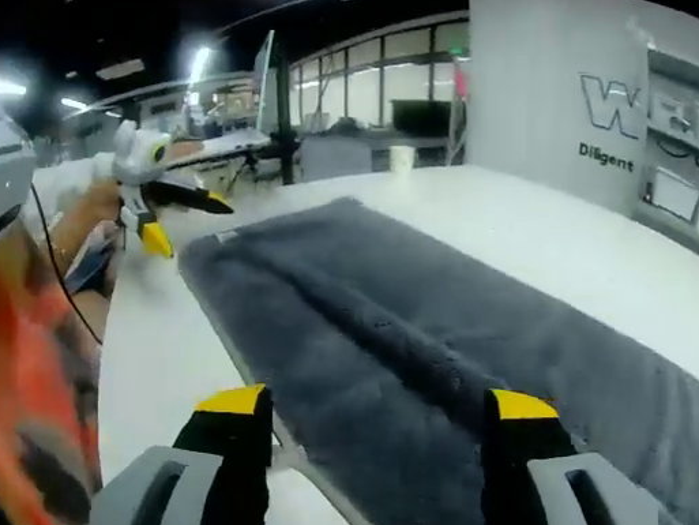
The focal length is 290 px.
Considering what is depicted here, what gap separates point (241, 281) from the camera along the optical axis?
32.1cm

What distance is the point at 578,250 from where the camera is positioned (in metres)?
0.398

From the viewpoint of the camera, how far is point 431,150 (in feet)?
8.524

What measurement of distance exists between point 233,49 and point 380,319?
6.403 meters

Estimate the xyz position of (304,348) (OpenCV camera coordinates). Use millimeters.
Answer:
(-37, 71, 229)

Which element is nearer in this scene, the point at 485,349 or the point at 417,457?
the point at 417,457

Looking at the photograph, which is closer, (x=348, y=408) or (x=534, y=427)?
(x=534, y=427)

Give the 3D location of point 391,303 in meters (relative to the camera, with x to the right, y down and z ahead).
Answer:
(0.041, 0.040, 0.275)

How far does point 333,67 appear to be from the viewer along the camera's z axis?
4.650 meters

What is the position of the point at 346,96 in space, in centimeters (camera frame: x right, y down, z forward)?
(-8.9, -302.0, 462.9)

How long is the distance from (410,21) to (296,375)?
14.786 feet

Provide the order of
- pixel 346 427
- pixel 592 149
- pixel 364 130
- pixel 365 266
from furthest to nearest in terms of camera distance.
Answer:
pixel 364 130 → pixel 592 149 → pixel 365 266 → pixel 346 427

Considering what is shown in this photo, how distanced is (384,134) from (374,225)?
229.1cm

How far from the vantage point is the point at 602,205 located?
1.722 m

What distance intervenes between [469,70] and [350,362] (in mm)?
3005

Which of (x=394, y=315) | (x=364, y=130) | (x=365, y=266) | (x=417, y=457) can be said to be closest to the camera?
(x=417, y=457)

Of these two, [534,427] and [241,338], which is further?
[241,338]

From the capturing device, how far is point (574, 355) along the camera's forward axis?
0.189 meters

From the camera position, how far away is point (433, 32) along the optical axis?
284.6 centimetres

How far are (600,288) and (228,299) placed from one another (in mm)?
481

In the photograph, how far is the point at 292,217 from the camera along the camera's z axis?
503 mm

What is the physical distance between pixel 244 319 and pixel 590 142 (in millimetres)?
2745

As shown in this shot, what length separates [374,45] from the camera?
12.183 ft
